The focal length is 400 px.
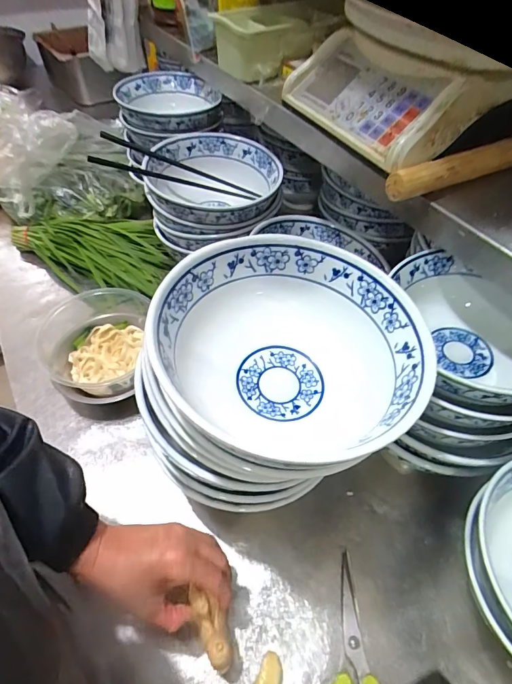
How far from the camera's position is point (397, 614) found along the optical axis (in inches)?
16.25

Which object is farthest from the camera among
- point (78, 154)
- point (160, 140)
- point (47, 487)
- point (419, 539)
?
point (78, 154)

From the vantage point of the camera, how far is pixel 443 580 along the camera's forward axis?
0.431 meters

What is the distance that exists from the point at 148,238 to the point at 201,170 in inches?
6.89

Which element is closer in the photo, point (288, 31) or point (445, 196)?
point (445, 196)

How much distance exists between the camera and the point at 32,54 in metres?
1.846

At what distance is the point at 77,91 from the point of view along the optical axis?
153.1 centimetres

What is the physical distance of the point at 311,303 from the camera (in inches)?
14.93

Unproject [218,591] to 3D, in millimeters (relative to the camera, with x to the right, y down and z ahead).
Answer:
(-33, 219, 350)

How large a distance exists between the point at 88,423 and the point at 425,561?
17.72 inches

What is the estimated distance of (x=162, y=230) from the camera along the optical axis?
2.071 feet

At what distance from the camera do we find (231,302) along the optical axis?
14.69 inches

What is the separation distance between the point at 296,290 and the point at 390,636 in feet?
1.173

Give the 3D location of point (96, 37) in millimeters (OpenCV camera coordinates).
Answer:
(-476, -908, 1191)

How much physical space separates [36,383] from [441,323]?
0.562 metres

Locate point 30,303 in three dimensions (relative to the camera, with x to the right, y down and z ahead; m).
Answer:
(-0.407, -0.069, 0.719)

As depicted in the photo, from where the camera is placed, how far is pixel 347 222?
0.638 meters

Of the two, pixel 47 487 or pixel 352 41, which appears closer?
pixel 47 487

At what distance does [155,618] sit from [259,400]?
0.200m

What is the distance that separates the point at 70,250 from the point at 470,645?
795 mm

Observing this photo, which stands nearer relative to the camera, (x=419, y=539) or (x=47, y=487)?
(x=47, y=487)

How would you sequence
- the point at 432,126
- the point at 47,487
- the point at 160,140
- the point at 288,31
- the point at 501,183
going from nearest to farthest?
the point at 47,487 → the point at 432,126 → the point at 501,183 → the point at 288,31 → the point at 160,140

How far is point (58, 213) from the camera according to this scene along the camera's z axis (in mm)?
798
